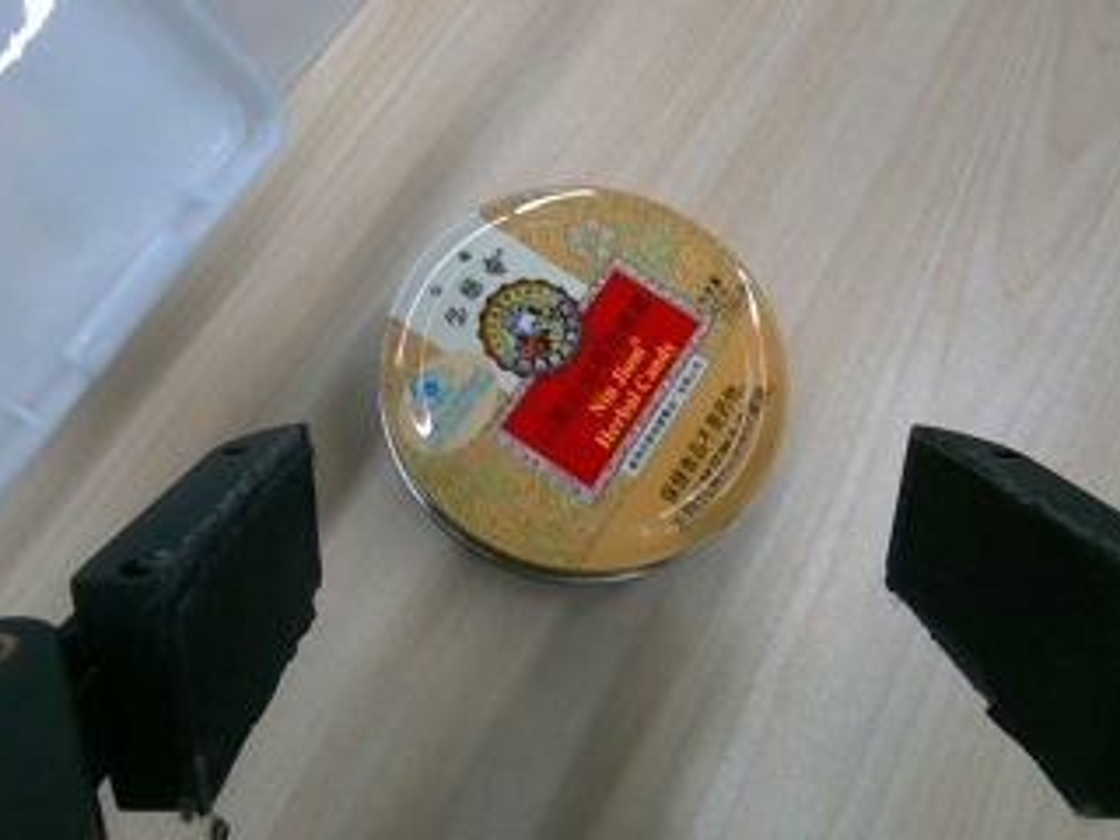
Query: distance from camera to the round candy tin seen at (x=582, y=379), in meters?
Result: 0.129 m
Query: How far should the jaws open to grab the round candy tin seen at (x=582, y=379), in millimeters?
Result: 69 mm
